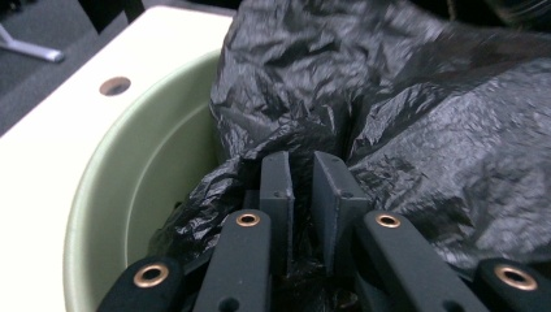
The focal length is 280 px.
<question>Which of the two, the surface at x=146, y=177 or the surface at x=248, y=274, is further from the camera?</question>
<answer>the surface at x=146, y=177</answer>
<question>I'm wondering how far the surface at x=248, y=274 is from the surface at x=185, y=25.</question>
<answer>~60.2 cm</answer>
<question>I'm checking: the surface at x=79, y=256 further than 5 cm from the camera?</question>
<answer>yes</answer>
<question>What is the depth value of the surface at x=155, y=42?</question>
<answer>~52.2 cm</answer>
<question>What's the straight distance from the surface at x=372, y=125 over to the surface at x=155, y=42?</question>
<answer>~51.9 cm</answer>
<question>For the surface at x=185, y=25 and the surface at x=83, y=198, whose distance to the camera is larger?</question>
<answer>the surface at x=185, y=25</answer>
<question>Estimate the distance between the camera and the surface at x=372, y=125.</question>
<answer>~12.2 cm</answer>
